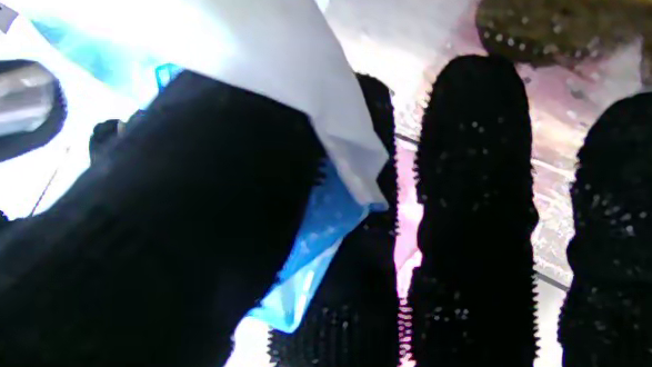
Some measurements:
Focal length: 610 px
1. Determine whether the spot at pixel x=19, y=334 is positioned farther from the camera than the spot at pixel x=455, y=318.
no
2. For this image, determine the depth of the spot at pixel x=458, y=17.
8.9 cm
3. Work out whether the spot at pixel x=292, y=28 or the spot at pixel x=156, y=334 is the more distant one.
the spot at pixel x=292, y=28
